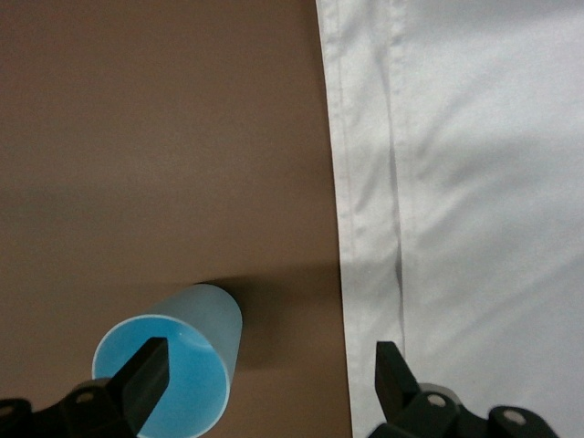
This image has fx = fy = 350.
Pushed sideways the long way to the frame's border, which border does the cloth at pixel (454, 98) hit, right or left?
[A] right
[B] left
B
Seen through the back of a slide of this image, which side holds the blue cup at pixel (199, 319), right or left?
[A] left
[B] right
B
